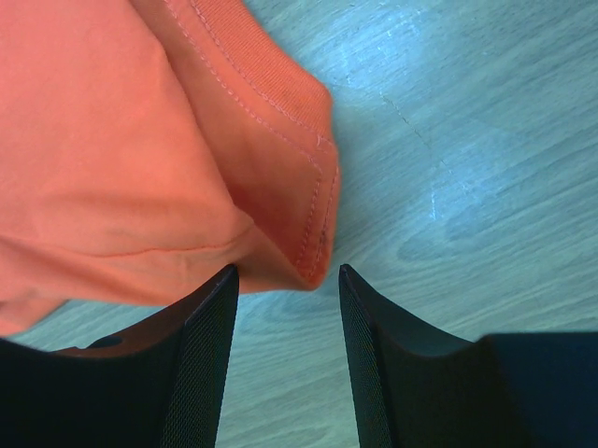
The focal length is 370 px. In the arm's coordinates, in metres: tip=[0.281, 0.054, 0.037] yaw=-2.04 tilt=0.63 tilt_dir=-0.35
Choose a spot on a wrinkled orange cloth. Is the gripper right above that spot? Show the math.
Wrinkled orange cloth: at (169, 151)
Spot straight below the gripper: (290, 264)
Error right in the picture ≈ -0.048 m
Error up in the picture ≈ 0.048 m
Picture right, in the arm's axes = (cos(yaw), sin(yaw)) = (cos(-2.04), sin(-2.04)) = (-0.452, -0.892)
Picture up, in the arm's axes = (-sin(yaw), cos(yaw)) = (0.892, -0.452)
Move = error right * picture right + error up * picture up = -0.048 * (-0.452, -0.892) + 0.048 * (0.892, -0.452) = (0.065, 0.021) m
Goal = tip + move = (0.281, 0.054) + (0.065, 0.021) = (0.346, 0.075) m
Length of the move = sqrt(0.065^2 + 0.021^2) = 0.068 m
Lined up (within 0.02 m)? 0.068 >= 0.02, so no
